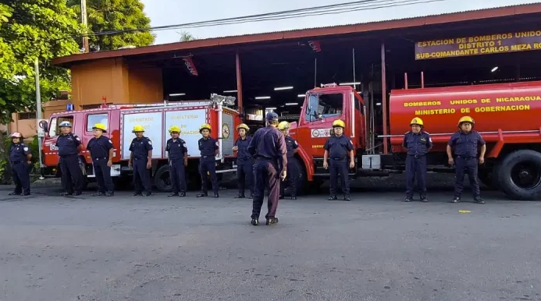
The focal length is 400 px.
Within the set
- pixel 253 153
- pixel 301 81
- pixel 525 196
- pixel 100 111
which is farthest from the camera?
pixel 301 81

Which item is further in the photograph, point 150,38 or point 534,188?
point 150,38

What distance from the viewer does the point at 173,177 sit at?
9.65 metres

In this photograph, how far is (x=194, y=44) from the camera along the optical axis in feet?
42.0

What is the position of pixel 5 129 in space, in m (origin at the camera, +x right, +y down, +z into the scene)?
(-12.83, -1.01, 19.78)

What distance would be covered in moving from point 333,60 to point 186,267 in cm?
1237

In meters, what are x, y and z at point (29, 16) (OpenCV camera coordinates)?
(-7.89, -4.39, 13.31)

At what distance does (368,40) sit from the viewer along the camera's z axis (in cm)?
1217

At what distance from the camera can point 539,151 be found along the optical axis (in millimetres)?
7602

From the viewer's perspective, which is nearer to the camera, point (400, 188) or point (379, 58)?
point (400, 188)

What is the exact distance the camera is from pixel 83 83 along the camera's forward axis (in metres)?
14.9

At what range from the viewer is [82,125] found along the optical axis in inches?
436

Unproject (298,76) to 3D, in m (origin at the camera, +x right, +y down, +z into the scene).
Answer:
(1.24, -3.29, 17.46)

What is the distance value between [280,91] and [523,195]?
1461cm

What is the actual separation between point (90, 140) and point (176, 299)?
313 inches

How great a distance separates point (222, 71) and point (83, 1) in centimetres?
742

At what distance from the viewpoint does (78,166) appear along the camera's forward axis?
10.4 meters

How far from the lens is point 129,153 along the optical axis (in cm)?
1068

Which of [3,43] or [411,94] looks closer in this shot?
[411,94]

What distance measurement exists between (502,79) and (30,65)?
59.7 ft

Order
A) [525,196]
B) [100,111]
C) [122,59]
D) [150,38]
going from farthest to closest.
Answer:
1. [150,38]
2. [122,59]
3. [100,111]
4. [525,196]

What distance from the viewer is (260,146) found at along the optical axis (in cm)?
587

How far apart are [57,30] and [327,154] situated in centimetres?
1090
